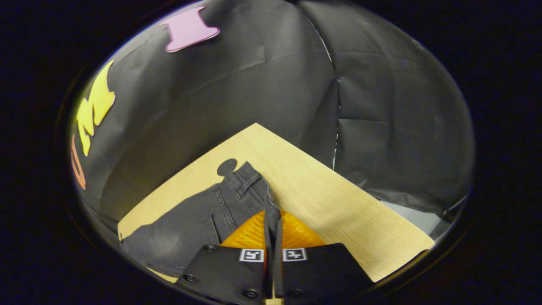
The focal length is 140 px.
Taking depth into account, what's the distance between the spot at pixel column 194, row 128 and the pale wooden table at pixel column 338, row 207?
~41.8 cm
Quick sanity check: the spot at pixel column 286, row 111 more than 30 cm out from the camera? Yes or no?
yes
Report the depth value at the pale wooden table at pixel column 338, row 207.
~13.5 cm
How far from the camera would you say the spot at pixel column 239, row 73 is?
~33.1 cm
Looking from the camera, how much further away is the spot at pixel column 163, row 141 than the spot at pixel column 194, row 198?
~7.7 cm
From this vantage point, how far off is the spot at pixel column 194, row 128?
~35.1 cm
Find the depth of the spot at pixel column 160, row 151.
~31.5 cm
